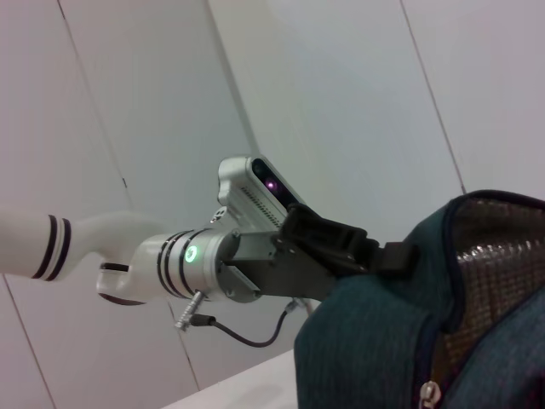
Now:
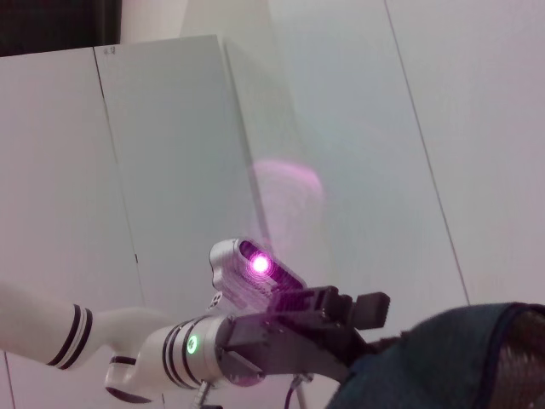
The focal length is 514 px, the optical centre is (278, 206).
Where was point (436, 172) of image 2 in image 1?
[420, 39]
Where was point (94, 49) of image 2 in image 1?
out of view
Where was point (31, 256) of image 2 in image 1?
[15, 186]
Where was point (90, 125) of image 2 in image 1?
[51, 41]
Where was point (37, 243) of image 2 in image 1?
[19, 171]
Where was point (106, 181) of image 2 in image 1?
[79, 100]
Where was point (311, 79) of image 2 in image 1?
out of view
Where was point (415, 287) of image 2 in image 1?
[406, 168]
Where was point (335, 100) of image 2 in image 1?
out of view
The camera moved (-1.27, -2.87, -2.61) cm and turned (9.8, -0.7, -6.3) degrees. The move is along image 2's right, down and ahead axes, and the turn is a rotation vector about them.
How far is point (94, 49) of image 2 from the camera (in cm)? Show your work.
In image 1: out of view, so can't triangulate
Estimated depth: about 146.4 cm
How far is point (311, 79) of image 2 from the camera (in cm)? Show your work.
In image 1: out of view, so can't triangulate
Estimated depth: about 100.8 cm
